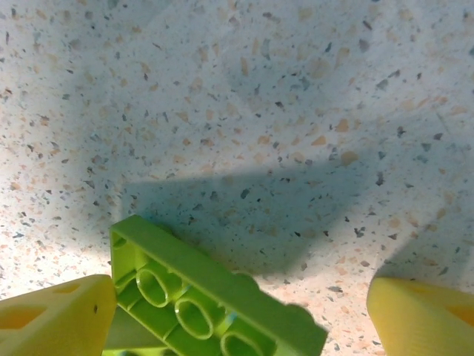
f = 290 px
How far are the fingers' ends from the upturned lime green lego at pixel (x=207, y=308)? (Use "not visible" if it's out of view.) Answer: roughly 1.6 cm
